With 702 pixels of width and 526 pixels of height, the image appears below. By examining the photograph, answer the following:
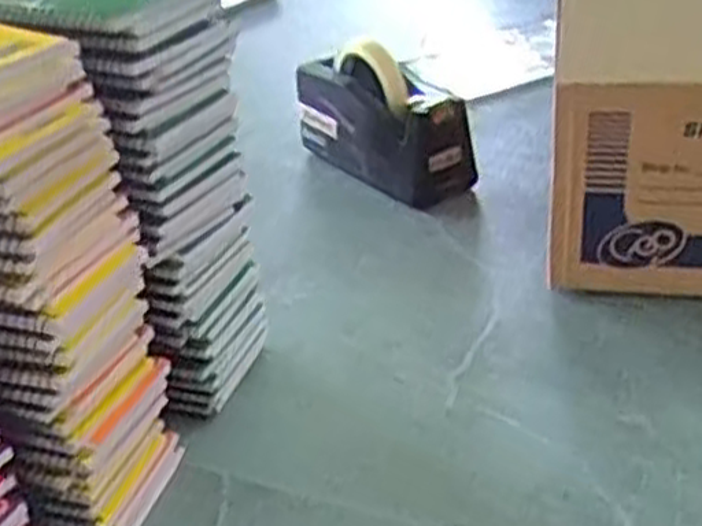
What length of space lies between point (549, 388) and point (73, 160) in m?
0.343

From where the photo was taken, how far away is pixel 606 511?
567 mm

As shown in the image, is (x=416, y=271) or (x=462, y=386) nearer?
(x=462, y=386)

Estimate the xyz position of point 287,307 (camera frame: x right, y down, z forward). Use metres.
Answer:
(-0.051, 0.035, 0.787)

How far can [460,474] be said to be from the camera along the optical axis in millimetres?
597

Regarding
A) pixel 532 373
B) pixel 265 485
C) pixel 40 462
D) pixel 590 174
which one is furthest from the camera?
pixel 590 174

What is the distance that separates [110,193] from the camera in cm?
55.2

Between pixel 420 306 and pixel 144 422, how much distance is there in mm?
237

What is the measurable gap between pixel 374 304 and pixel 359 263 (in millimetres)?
56

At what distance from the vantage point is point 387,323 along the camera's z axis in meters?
0.746

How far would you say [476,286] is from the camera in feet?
2.586

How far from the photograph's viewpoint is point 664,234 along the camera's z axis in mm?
732

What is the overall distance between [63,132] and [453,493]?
299mm

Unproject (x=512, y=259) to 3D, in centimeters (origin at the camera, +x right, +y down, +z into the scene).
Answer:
(13.7, -0.3, 83.1)

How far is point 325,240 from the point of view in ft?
2.822

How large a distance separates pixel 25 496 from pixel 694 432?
402mm

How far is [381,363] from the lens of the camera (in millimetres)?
712

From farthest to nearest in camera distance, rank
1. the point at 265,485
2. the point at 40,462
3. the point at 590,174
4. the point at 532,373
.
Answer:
the point at 590,174
the point at 532,373
the point at 265,485
the point at 40,462

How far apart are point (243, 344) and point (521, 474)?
224 mm

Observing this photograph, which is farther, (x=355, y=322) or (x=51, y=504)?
(x=355, y=322)

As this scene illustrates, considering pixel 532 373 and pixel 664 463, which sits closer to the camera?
pixel 664 463

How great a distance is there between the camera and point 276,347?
750mm

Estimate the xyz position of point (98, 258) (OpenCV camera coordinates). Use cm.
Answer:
(-14.0, -0.3, 55.3)
